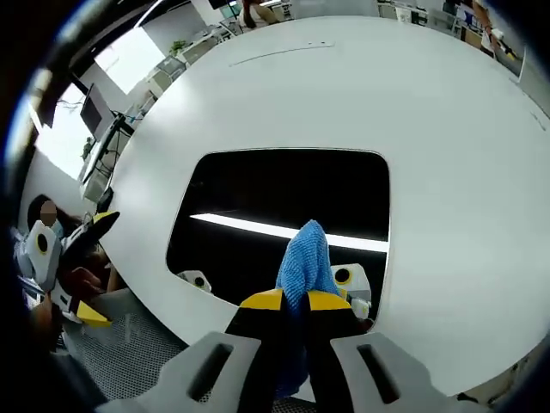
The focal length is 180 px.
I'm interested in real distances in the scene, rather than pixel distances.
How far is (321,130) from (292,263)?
0.149 metres

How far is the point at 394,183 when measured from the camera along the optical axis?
13.8 cm

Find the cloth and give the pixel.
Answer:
(302, 262)

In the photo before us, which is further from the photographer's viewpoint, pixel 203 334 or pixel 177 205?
pixel 177 205

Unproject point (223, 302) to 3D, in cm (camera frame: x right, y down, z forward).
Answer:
(-5.7, 8.7, 14.7)

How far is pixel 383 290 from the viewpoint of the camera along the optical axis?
11.1cm

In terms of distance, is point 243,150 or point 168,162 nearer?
point 243,150

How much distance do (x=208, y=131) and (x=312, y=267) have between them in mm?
262

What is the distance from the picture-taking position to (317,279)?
0.348 feet

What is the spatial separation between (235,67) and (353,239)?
1.663 ft

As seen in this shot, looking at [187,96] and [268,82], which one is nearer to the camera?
[268,82]

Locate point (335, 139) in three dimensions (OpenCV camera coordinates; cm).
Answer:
(5.4, -7.2, 17.4)

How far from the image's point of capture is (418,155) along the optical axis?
14.0 centimetres

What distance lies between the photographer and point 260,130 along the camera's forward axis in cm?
21.4

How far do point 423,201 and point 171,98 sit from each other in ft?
2.388

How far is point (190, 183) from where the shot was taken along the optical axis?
0.215 m

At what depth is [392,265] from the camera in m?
0.116

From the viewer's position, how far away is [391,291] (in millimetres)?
109

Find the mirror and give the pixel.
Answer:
[275,194]
